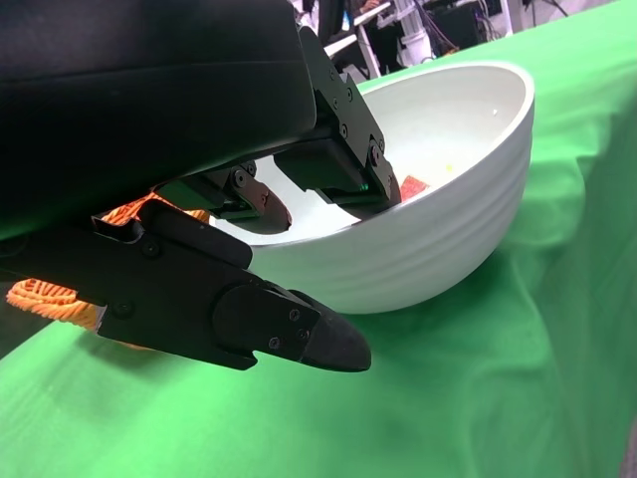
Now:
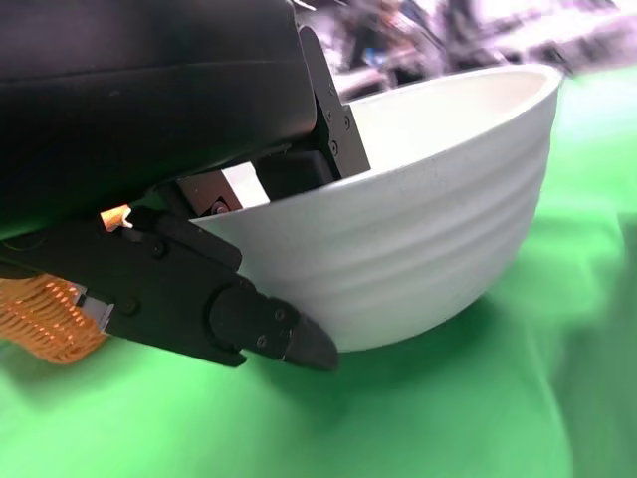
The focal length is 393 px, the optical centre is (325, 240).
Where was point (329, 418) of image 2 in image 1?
[381, 345]
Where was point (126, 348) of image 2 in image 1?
hidden
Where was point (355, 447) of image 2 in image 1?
[404, 360]
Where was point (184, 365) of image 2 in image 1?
hidden
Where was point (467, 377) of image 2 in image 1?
[474, 300]
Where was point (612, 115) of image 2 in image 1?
[576, 58]
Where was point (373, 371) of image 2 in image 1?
[406, 309]
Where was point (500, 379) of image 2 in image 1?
[498, 298]
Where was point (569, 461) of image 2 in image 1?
[547, 340]
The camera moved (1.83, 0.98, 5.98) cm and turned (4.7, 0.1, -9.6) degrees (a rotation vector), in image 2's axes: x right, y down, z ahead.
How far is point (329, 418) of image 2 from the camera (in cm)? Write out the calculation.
Match in image 1: (381, 345)
Lens distortion: small
With the camera's turn undone = (381, 345) rotated by (-4.7, -0.1, 9.6) degrees = (360, 388)
Parallax in x = 360 - 329 = 31 px
Pixels from centre = 360 - 325 = 35 px
Depth = (focal length · move right - pixels from centre · move ahead) / parallax = (393 · 1.83 - 35 · 5.98) / 31 = (719.19 - 209.3) / 31 = 509.89 / 31 = 16.4 cm
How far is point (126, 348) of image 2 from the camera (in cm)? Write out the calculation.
Match in image 1: hidden, so can't triangulate
Depth ≈ 25.5 cm
